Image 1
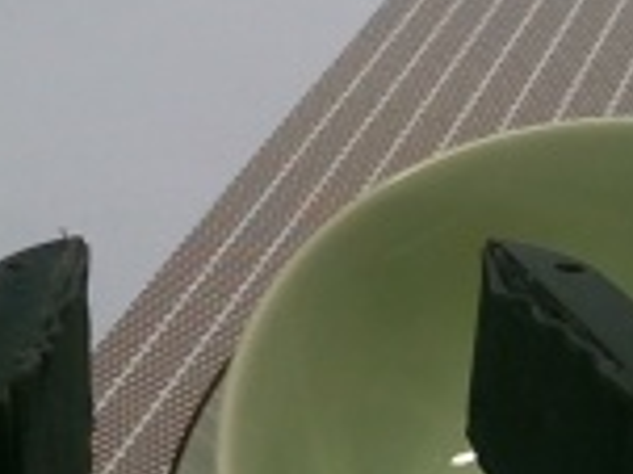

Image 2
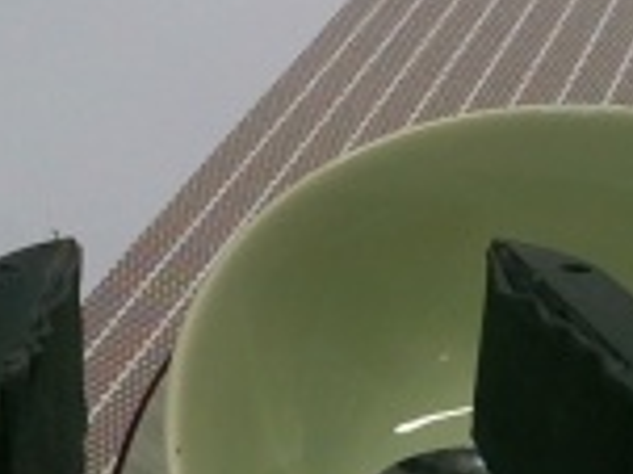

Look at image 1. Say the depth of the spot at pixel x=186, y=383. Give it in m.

0.220

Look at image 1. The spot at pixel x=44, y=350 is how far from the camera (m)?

0.079

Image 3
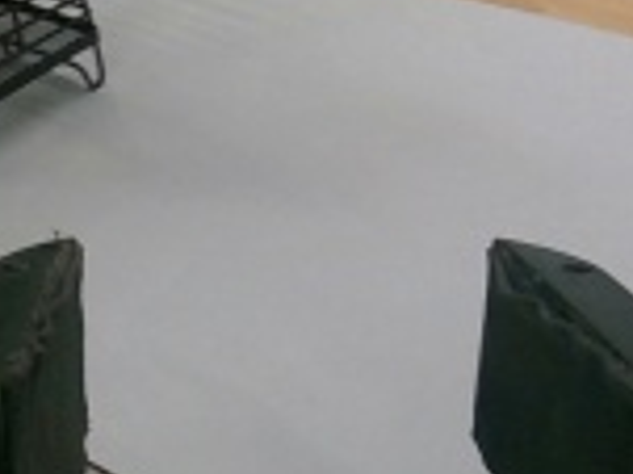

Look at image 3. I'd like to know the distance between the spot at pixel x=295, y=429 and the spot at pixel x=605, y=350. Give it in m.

0.188

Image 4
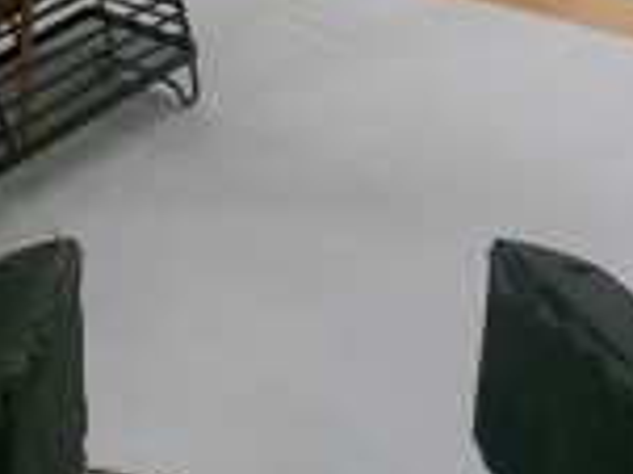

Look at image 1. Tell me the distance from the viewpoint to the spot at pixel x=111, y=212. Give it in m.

0.268

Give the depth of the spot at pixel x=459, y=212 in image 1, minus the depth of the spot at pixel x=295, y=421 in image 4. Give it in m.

-0.110

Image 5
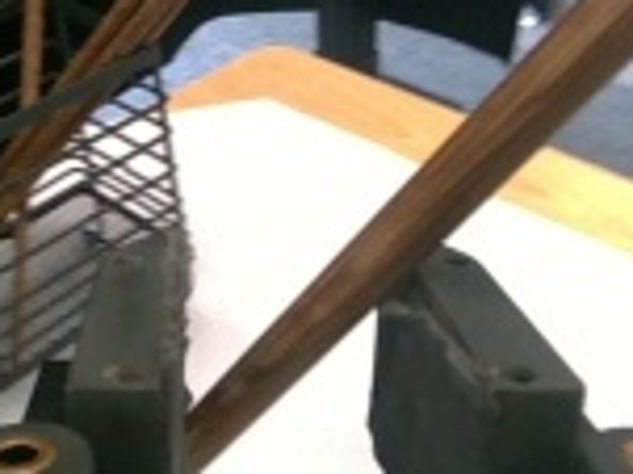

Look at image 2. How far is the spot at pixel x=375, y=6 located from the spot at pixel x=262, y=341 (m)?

0.214

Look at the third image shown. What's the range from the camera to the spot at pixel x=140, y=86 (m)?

0.418

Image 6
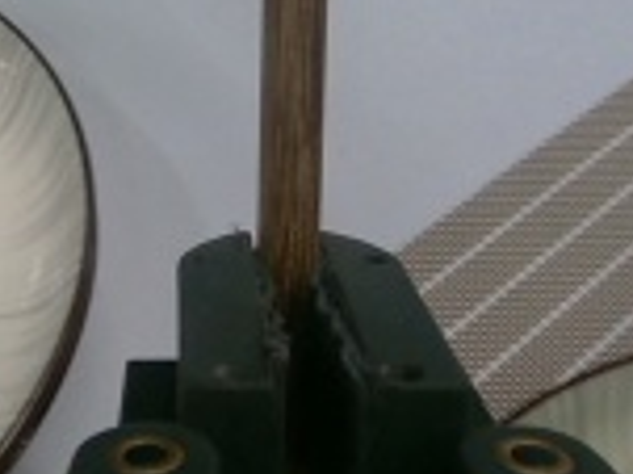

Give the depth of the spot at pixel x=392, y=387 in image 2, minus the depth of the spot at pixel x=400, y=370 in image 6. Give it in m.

0.107

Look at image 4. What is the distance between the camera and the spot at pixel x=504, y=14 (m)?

0.459

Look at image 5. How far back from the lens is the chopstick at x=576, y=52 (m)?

0.077

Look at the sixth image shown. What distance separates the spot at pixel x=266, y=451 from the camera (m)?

0.076

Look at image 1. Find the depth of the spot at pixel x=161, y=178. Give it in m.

0.276

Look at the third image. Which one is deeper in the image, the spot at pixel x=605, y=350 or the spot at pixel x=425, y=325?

spot at pixel x=425, y=325

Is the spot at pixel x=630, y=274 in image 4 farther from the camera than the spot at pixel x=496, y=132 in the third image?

no

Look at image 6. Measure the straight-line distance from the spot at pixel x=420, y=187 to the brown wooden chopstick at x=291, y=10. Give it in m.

0.165

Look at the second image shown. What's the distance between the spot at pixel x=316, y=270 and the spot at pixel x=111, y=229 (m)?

0.116

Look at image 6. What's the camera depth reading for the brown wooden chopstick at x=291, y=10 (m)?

0.091

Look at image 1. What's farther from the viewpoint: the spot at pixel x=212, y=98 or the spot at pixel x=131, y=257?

spot at pixel x=212, y=98

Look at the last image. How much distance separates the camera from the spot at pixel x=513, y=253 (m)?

0.244

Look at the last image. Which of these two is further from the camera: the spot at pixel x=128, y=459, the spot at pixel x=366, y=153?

spot at pixel x=366, y=153

